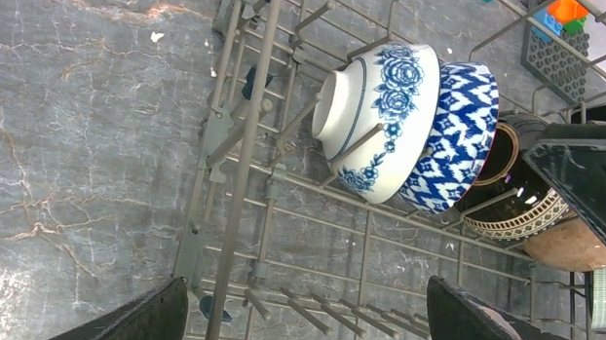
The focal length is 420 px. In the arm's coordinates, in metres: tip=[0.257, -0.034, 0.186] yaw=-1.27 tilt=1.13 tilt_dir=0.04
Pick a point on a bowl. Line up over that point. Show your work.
Bowl: at (382, 92)
Spot straight below the gripper: (186, 299)
Gap right in the image ~ 0.087 m
Gap up in the image ~ 0.126 m
Image right, in the arm's axes = (cos(yaw), sin(yaw)) = (cos(-1.27), sin(-1.27)) = (0.296, -0.955)
Image up, in the arm's axes = (-sin(yaw), cos(yaw)) = (0.955, 0.296)
Move = gap right * image right + gap up * image up = 0.087 * (0.296, -0.955) + 0.126 * (0.955, 0.296) = (0.146, -0.046) m
New position = tip + move = (0.257, -0.034) + (0.146, -0.046) = (0.403, -0.080) m
Distance to move = sqrt(0.146**2 + (-0.046)**2) = 0.153 m
Lined up already (within 0.02 m)? 0.153 >= 0.02, so no
